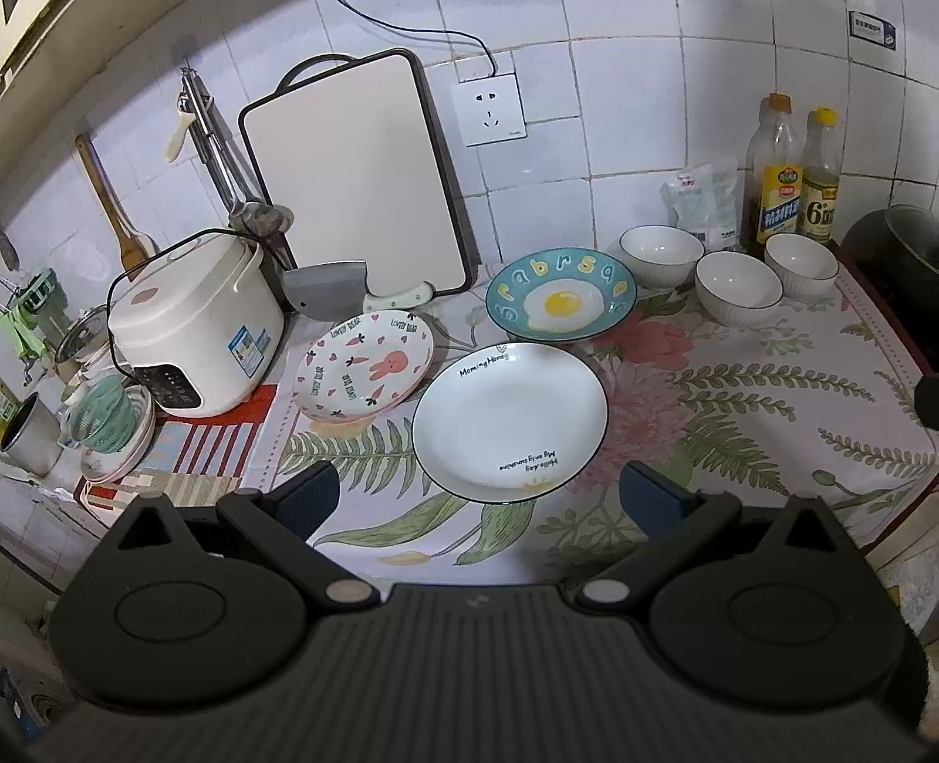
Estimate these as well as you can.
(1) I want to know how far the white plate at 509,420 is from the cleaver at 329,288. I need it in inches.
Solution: ~15.0in
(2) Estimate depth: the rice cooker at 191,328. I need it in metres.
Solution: ~0.489m
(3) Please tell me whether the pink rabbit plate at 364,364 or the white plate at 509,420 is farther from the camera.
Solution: the pink rabbit plate
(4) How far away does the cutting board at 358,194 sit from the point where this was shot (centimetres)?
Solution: ~59.0cm
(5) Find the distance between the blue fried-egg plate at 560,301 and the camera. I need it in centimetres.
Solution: ~60.2cm
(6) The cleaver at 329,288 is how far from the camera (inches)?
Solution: ~26.6in
